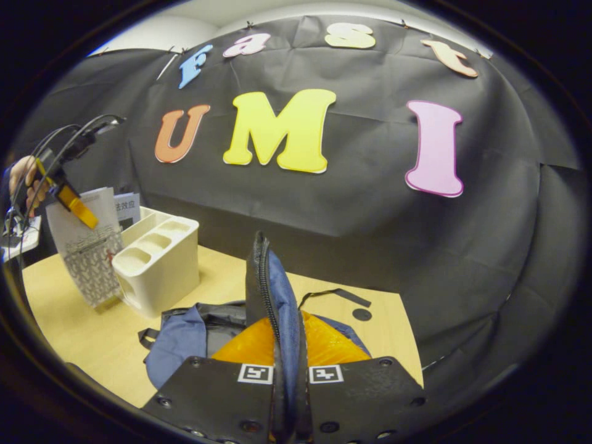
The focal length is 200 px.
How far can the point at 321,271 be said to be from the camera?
1.957ft

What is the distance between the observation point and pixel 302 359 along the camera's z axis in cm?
7.4

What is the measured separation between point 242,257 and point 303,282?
0.233 m

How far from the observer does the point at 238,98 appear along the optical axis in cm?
58.5

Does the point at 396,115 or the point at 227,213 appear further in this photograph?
the point at 227,213

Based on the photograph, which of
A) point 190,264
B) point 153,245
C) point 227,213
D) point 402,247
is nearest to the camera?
point 153,245

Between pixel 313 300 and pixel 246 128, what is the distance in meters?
0.630

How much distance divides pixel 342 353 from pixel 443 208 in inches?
20.07

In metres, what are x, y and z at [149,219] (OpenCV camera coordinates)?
(-0.391, -0.020, 0.441)

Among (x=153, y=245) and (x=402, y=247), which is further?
(x=402, y=247)

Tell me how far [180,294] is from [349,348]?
0.452 meters

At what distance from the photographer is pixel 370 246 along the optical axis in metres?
0.524

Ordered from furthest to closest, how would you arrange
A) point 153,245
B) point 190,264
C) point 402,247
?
point 402,247 > point 190,264 > point 153,245

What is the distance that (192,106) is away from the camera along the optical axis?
2.116 ft

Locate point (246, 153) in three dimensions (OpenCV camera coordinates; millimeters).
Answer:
(-151, -248, 598)

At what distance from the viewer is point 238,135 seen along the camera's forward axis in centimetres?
60.0

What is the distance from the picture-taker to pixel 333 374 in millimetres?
56

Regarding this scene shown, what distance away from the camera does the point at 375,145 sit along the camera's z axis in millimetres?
464

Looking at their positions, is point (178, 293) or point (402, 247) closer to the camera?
point (178, 293)

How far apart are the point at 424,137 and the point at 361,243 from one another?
1.208ft

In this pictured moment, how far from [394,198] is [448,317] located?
46.7 centimetres

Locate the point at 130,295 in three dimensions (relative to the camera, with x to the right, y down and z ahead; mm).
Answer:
(-348, 163, 289)

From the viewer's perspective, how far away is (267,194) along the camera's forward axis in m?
0.590
